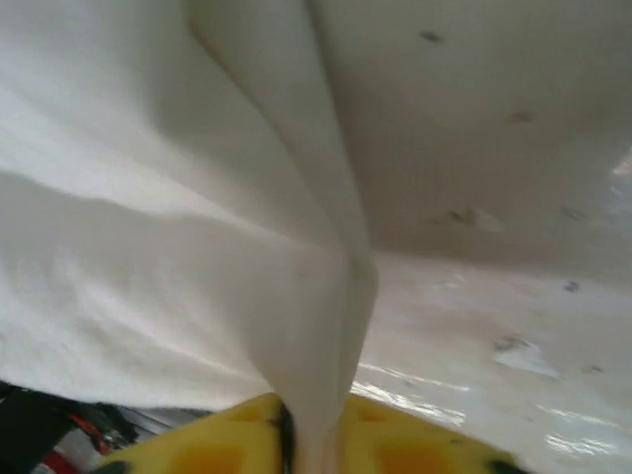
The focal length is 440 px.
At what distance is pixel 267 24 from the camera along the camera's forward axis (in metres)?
0.08

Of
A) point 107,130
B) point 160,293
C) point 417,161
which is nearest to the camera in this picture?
point 417,161

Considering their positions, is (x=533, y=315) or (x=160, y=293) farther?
(x=160, y=293)

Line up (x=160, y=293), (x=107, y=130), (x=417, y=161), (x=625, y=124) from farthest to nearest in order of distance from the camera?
(x=160, y=293)
(x=107, y=130)
(x=417, y=161)
(x=625, y=124)

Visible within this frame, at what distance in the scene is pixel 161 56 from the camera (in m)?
0.10

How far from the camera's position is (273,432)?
7.3 cm

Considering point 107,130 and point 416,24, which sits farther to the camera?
point 107,130

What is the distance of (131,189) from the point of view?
13.1 centimetres

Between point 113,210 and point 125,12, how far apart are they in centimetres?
7.0

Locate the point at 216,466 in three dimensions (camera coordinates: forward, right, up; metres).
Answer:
(0.071, -0.016, -0.038)

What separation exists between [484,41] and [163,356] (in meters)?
0.16

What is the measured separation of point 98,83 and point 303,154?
0.173 ft

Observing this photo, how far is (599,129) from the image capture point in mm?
72

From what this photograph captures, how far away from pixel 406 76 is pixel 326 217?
0.125 ft

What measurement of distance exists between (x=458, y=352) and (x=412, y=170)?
0.06 m

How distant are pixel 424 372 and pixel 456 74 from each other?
0.09m

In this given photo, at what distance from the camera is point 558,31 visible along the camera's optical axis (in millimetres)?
66

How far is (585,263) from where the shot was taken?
87 millimetres

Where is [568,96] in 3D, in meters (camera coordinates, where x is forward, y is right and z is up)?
(0.071, 0.040, 0.022)

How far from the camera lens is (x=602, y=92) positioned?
0.07m

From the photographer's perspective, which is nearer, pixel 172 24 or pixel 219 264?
pixel 172 24

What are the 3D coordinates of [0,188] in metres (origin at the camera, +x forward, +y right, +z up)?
(0.166, -0.122, 0.019)

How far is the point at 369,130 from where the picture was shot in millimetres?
91
